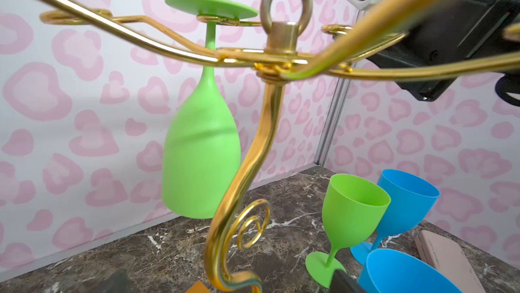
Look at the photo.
How much does the wrist need to advance for the fingertips to be even with the wavy stem seen at [238, 197]?
roughly 2.6 centimeters

how to center the jaws on the wavy stem seen at [238, 197]? left or right, up or down, how much
right 0.5 centimeters and up 2.1 centimeters

